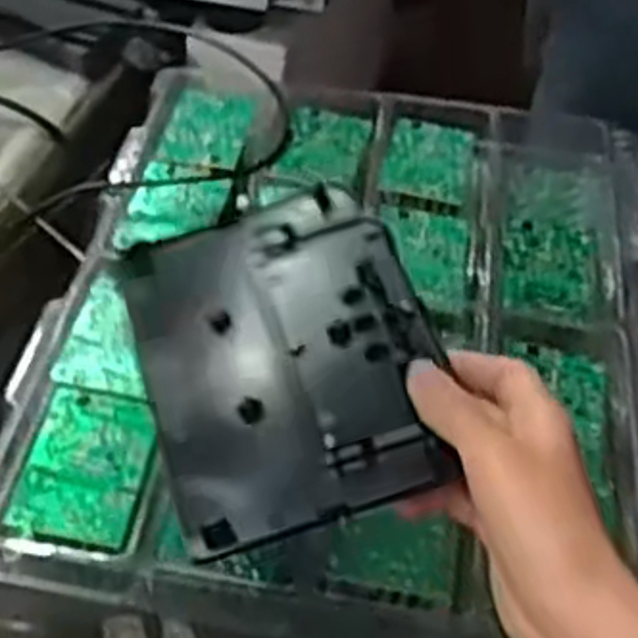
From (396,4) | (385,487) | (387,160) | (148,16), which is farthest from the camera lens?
(396,4)

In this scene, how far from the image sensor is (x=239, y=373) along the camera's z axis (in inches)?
22.60

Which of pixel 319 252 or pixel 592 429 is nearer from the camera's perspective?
pixel 319 252

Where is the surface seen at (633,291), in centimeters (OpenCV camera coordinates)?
(19.9, -1.7, 78.1)

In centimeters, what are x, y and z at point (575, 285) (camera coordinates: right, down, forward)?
(16.5, -2.1, 79.0)

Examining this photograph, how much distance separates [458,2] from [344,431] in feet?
3.494

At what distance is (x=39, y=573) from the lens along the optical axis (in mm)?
601

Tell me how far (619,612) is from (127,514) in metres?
0.265

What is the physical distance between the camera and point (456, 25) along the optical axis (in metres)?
1.512

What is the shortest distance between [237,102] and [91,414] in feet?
1.129

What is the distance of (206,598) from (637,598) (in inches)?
8.59

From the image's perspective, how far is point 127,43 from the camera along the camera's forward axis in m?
0.966

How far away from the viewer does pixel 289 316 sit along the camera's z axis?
0.581m

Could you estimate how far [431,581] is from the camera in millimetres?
608

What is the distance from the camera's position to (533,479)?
1.592ft

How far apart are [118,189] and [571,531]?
0.458 meters

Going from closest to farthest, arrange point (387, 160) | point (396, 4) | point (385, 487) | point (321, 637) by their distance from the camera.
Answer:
point (385, 487) < point (321, 637) < point (387, 160) < point (396, 4)

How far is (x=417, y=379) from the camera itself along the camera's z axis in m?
0.537

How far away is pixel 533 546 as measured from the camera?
0.475m

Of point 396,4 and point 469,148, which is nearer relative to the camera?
point 469,148

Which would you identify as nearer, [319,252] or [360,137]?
[319,252]

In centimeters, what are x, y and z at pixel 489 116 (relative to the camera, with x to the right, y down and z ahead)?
(12.6, -15.1, 91.6)

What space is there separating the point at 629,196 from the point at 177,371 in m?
0.416
